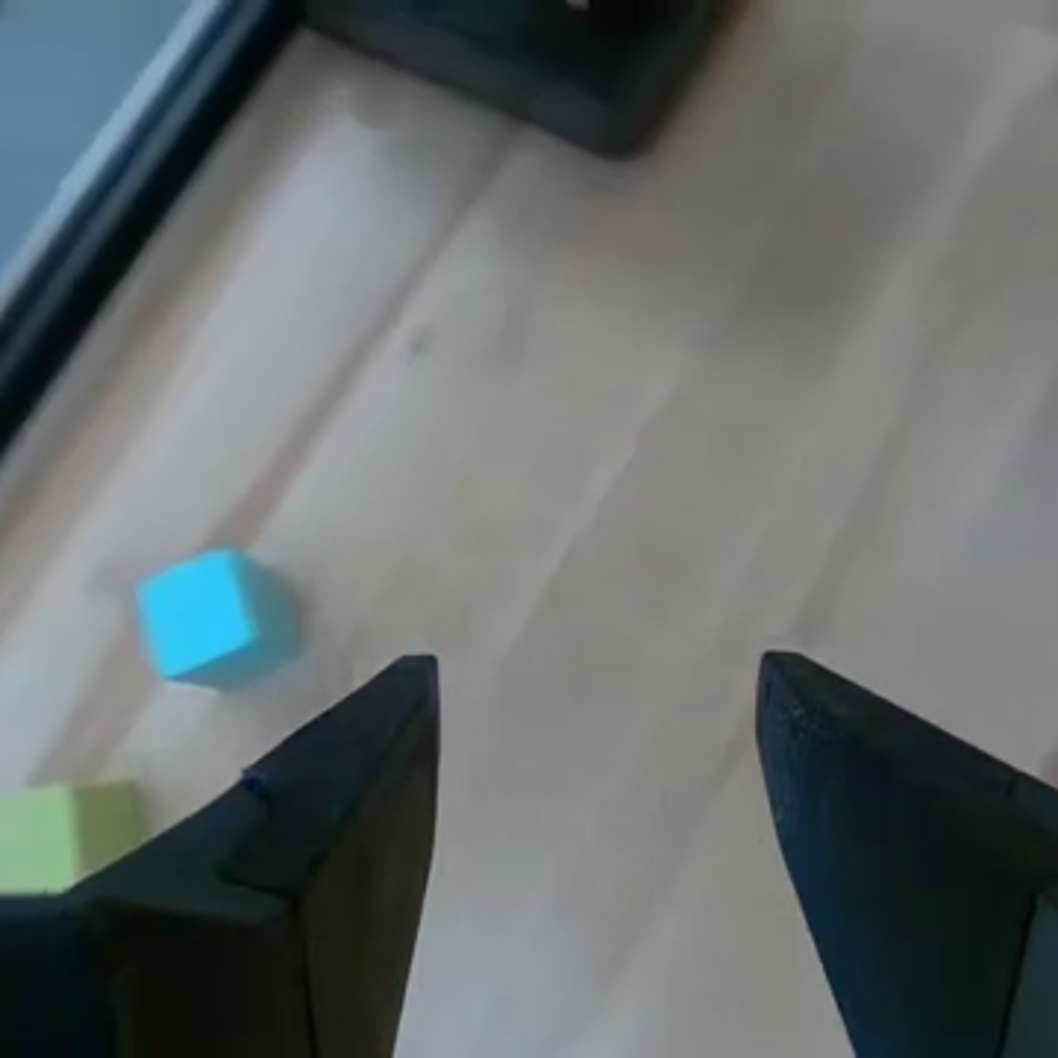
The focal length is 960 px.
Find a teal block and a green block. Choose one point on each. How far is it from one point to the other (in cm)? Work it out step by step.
Teal block: pixel (204, 615), depth ≈ 26.1 cm
Green block: pixel (60, 839), depth ≈ 25.3 cm
Offset in the image plane ≈ 7.0 cm
Depth offset = 26.1 − 25.3 = 0.8 cm
Distance = √(offset in the image plane² + depth offset²) = √(7.0² + 0.8²) = 7.0 cm
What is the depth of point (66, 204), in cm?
31.7
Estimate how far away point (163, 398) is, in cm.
31.2
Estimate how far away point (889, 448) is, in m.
0.267
